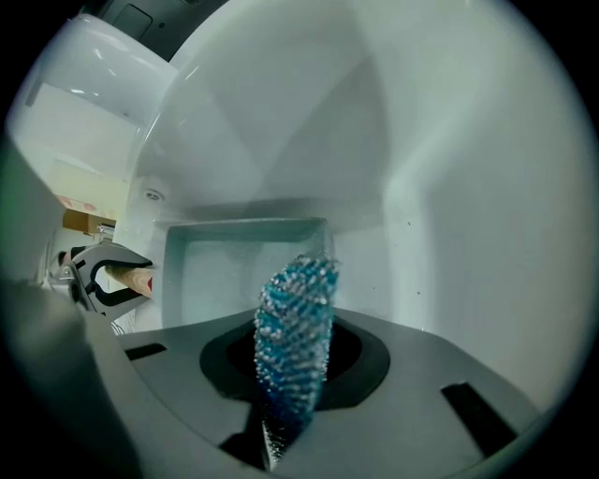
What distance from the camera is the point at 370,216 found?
113 millimetres

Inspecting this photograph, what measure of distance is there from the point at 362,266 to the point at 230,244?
5.69 inches

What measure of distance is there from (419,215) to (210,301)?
229 mm

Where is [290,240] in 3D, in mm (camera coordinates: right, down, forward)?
(-9, 3, 148)

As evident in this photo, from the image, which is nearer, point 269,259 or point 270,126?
point 270,126

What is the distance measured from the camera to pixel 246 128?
6.6 centimetres

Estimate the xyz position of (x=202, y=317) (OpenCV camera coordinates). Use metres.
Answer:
(-0.123, 0.101, 0.144)

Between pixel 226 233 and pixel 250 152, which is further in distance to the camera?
pixel 226 233

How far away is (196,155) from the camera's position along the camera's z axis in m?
0.080

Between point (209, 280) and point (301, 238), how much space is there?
12.5 centimetres

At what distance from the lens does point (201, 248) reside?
16.3 cm

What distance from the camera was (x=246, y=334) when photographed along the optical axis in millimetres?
60

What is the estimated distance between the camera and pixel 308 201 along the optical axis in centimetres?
12.7

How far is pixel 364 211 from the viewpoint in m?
0.114

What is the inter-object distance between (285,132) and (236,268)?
0.143 m

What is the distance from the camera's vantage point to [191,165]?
0.289 ft

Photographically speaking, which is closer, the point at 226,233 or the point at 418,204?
the point at 418,204

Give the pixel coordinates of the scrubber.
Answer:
[298, 318]
